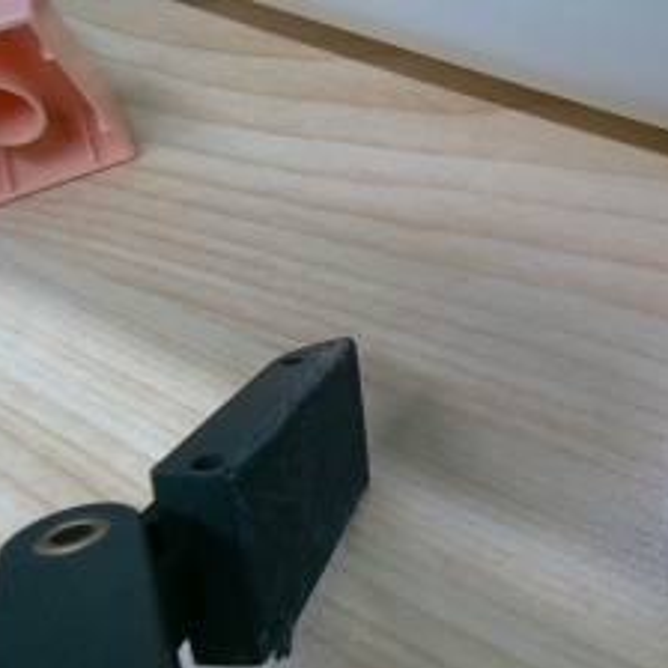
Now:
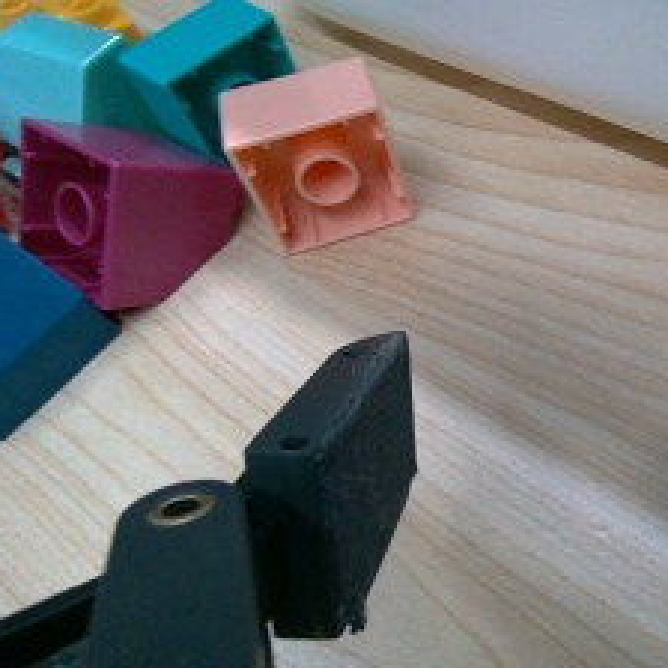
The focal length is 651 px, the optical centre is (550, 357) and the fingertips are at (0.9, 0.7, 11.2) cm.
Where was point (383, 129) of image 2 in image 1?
[53, 48]
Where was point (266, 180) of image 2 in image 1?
out of view
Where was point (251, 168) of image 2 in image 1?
out of view
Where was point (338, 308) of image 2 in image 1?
[41, 268]
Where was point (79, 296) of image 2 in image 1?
out of view
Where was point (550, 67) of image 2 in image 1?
out of view
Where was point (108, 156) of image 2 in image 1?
out of view
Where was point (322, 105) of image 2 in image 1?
out of view
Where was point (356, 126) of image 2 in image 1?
[19, 45]
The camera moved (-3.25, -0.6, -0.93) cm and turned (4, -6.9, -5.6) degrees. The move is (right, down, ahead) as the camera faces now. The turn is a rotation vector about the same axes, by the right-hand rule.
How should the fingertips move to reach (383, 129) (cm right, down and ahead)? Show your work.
Match in image 1: (53, 48)
Lens distortion: small
Without the rotation = (53, 48) rotated by (-4, 6.9, 5.6) degrees = (206, 84)
Parallax in x = 206 - 383 = -177 px
Pixels from centre = 206 - 550 = -344 px
Depth = (focal length * move right - pixels from centre * move ahead) / parallax = (651 * (-3.25) - (-344) * (-0.93)) / (-177) = (-2115.75 - 319.92) / (-177) = -2435.67 / (-177) = 13.8 cm
Right of the camera = (x - centre x) * depth / focal length = (383 - 550) * 13.8 / 651 = -3.5 cm
Down from the camera = (y - centre y) * depth / focal length = (129 - 357) * 13.8 / 651 = -4.8 cm
From the fingertips = (right, down, depth) - fingertips = (-3.5, -4.8, 13.8) - (0.9, 0.7, 11.2) = (-4.4, -5.5, 2.6) cm
Would the fingertips close on that exact spot? no
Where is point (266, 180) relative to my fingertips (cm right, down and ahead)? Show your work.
Match in image 1: out of view, so can't triangulate
Depth by eye: about 14.0 cm
Right of the camera = (x - centre x) * depth / focal length = (266 - 550) * 14.0 / 651 = -6.1 cm
Down from the camera = (y - centre y) * depth / focal length = (180 - 357) * 14.0 / 651 = -3.8 cm
From the fingertips = (right, down, depth) - fingertips = (-6.1, -3.8, 14.0) - (0.9, 0.7, 11.2) = (-7.0, -4.5, 2.8) cm
Would the fingertips close on that exact spot? no
